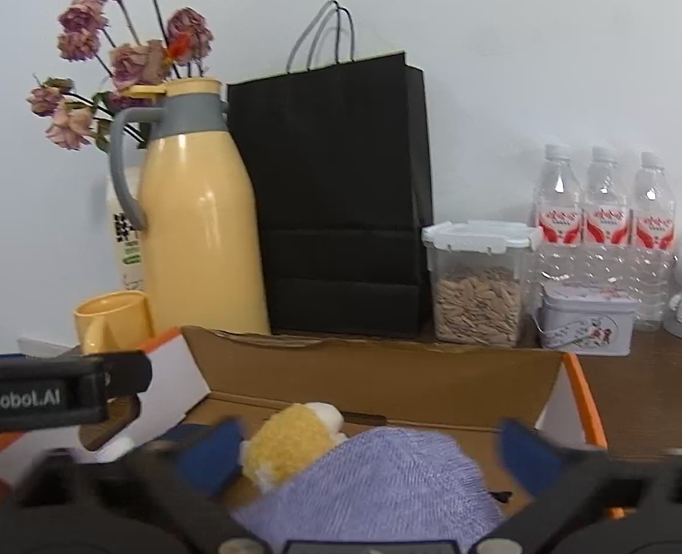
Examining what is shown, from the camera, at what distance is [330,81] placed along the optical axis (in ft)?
1.570

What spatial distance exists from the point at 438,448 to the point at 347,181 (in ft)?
1.170

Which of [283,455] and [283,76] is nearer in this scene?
[283,455]

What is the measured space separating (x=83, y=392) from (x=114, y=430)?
0.626 feet

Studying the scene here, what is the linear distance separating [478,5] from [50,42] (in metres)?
0.953

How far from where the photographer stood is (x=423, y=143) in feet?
1.589

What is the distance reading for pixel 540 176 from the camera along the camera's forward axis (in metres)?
0.505

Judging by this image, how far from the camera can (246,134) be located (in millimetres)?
540

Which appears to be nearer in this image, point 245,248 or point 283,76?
point 245,248

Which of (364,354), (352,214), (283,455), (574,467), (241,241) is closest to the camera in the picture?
(574,467)

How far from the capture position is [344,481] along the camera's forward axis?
166mm

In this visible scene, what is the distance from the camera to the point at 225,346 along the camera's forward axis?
0.366 meters

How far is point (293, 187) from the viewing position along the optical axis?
0.528 metres

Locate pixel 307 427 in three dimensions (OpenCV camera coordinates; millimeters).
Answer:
(-18, 75, 211)

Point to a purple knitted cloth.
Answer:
(384, 481)

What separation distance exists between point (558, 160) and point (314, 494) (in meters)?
0.479

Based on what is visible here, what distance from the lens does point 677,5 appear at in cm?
37.1

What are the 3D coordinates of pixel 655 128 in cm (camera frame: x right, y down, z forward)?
(39.7, -20.4, 43.5)
